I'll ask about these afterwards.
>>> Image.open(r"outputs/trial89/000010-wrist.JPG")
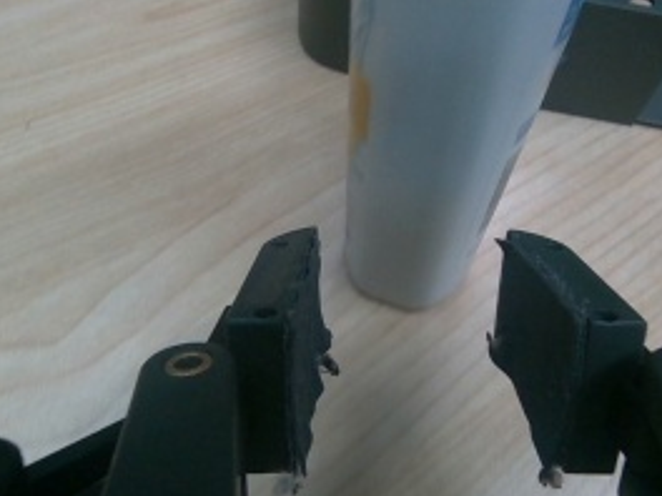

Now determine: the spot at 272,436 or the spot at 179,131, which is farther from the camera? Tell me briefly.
the spot at 179,131
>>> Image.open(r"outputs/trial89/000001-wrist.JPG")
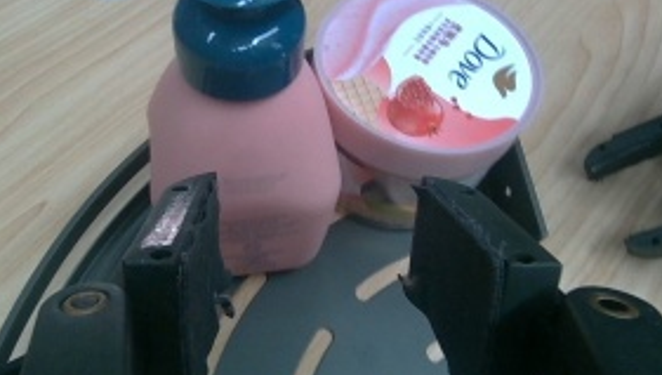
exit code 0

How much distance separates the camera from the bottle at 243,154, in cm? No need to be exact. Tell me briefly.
It's roughly 16 cm from the lens.
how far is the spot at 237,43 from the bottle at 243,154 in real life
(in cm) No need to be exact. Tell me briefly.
About 4 cm apart.
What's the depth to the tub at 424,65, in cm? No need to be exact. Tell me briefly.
22 cm or so.
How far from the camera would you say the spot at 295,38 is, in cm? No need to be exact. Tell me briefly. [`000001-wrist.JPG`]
Somewhere near 14 cm.
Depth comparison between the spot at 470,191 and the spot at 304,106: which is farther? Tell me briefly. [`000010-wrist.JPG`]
The spot at 304,106, by depth.
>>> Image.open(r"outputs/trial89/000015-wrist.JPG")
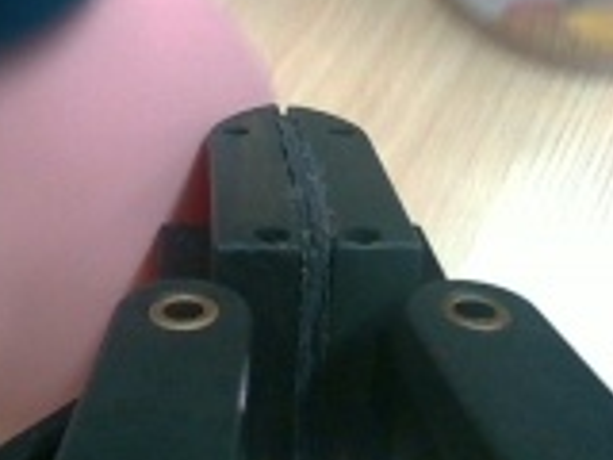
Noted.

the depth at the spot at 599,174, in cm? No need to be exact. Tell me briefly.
21 cm or so.
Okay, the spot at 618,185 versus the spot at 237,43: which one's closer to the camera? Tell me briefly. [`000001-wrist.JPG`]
It's the spot at 237,43.
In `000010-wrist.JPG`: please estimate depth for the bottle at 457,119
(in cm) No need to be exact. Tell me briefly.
It's 9 cm away.
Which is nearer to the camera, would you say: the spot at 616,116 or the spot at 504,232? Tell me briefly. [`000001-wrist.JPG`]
The nearer one is the spot at 504,232.
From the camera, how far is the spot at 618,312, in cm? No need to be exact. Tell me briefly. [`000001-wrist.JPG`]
7 cm or so.
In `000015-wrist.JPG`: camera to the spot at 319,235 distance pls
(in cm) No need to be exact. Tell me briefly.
That's 9 cm.
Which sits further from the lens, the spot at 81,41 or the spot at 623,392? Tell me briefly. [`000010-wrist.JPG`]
The spot at 81,41 is deeper.
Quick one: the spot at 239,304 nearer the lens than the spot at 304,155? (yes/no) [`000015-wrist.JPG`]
Yes.
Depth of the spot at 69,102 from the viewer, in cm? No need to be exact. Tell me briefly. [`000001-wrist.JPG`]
It's about 27 cm away.
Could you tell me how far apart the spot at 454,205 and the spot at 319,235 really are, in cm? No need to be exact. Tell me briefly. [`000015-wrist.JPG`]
Approximately 12 cm.
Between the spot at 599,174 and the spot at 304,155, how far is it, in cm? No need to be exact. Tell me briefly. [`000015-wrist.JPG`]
Close to 13 cm.
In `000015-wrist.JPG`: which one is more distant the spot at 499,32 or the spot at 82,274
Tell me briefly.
The spot at 499,32 is the farther one.
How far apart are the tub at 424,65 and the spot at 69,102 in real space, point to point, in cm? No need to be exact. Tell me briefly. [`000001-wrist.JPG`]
About 19 cm apart.
